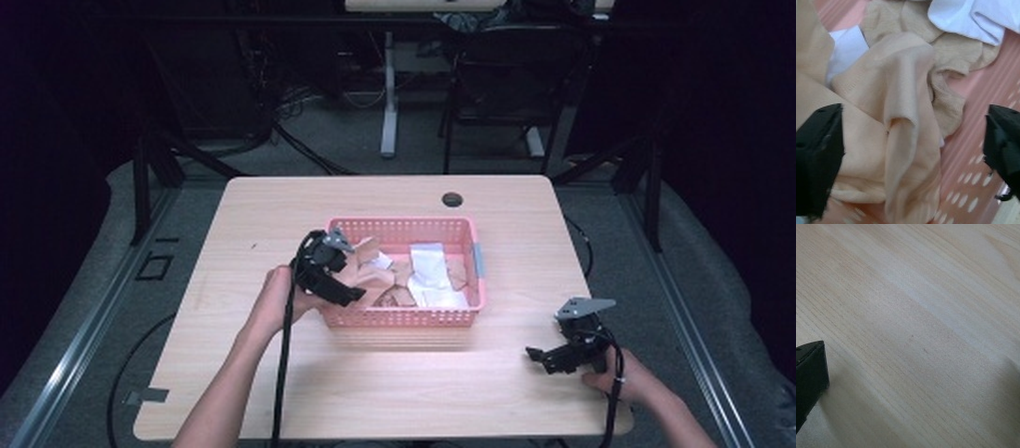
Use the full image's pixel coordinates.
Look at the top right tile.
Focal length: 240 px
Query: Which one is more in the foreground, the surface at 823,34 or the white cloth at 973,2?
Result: The surface at 823,34
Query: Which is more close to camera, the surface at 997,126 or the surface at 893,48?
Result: The surface at 997,126
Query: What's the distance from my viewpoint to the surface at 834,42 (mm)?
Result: 187 mm
